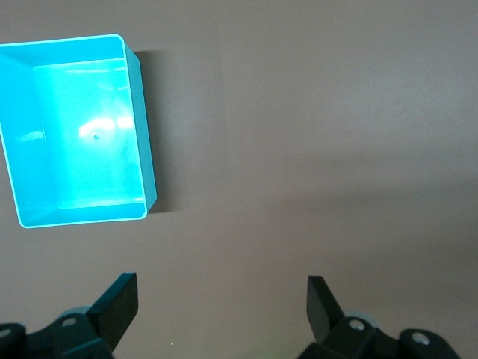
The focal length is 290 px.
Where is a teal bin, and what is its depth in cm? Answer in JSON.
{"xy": [75, 137], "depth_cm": 60.5}
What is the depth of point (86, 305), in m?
0.662
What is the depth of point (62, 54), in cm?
54.1
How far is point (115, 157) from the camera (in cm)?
61.2
